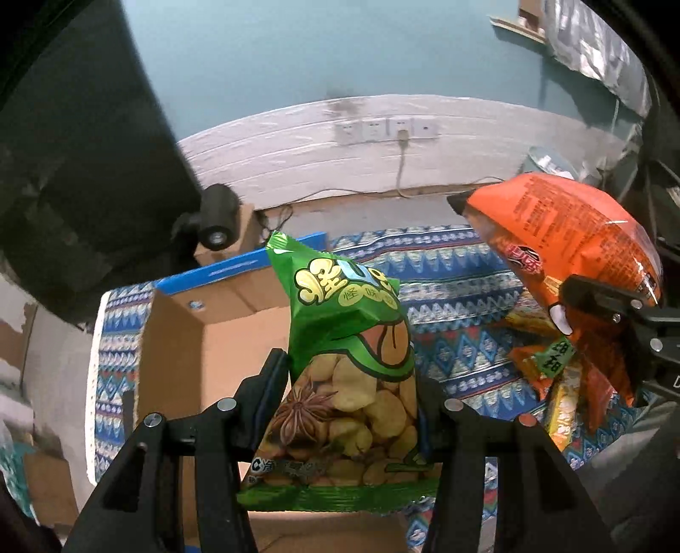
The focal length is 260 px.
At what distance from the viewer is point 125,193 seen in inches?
17.12

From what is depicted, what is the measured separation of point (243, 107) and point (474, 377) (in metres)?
0.84

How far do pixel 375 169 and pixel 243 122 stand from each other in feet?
1.56

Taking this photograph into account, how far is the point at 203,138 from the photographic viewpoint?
65.0 cm

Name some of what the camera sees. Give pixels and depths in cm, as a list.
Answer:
- green bean packet (347, 340): 8.9 cm
- cardboard box (179, 340): 28.4 cm

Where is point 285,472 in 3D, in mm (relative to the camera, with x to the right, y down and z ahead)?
(-17, 59, 66)

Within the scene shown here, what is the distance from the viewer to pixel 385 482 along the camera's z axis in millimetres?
66

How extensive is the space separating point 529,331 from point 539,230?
23.3 cm

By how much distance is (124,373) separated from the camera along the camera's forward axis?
0.32 metres

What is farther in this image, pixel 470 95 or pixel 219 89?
pixel 470 95

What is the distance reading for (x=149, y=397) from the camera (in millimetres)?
200

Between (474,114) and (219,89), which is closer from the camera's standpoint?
(219,89)

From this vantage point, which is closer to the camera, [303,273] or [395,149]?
[303,273]

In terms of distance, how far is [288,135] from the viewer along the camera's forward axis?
703 millimetres

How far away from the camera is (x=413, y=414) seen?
79mm

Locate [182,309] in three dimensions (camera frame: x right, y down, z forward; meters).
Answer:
(-0.211, 0.031, 0.310)

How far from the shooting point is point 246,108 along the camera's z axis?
60.2cm

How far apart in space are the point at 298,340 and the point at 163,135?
822mm
